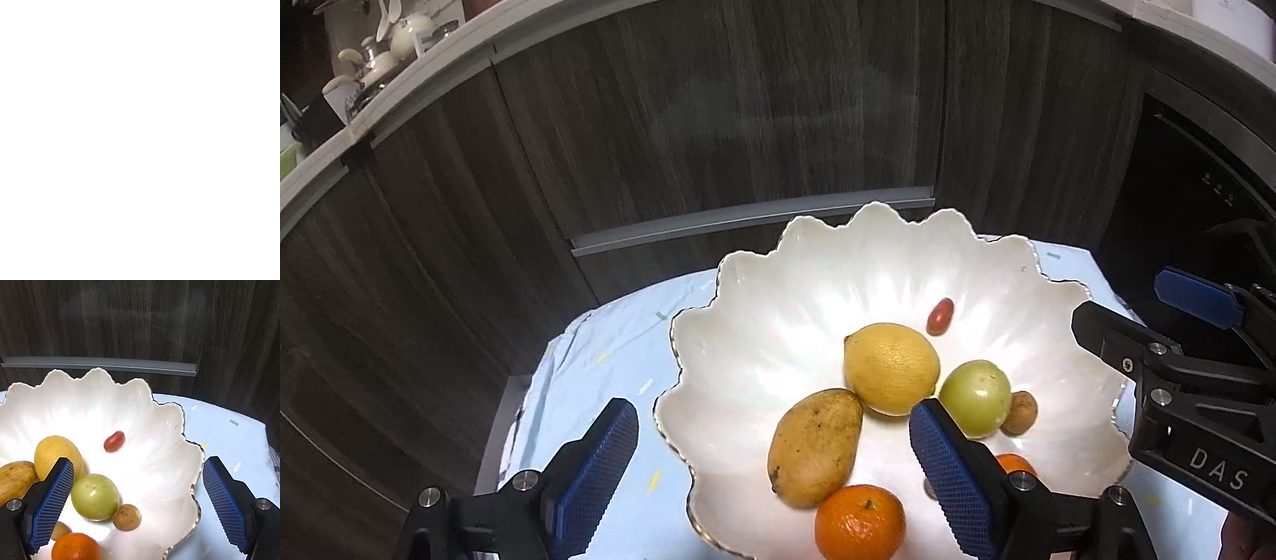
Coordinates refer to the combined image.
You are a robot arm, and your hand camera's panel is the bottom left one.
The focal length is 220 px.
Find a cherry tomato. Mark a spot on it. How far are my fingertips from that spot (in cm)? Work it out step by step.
Where the fingertips would meet: at (139, 461), depth ≈ 12.9 cm
Cherry tomato: at (114, 441), depth ≈ 27.1 cm
Ahead = object depth − fingertip depth = 27.1 − 12.9 = 14.2 cm
Right of the fingertips ≈ -3.0 cm
Down from the fingertips ≈ 1.4 cm
Total distance = √(ahead² + right² + down²) = √(14.2² + (-3.0)² + 1.4²) = 14.6 cm
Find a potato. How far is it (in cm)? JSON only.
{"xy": [10, 483], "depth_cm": 19.5}
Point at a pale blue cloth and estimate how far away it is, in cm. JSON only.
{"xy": [234, 441], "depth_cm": 27.5}
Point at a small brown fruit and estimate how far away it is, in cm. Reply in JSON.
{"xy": [127, 516], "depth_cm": 18.8}
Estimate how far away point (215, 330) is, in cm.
45.8
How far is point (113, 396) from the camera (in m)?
0.29
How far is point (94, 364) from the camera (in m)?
0.55
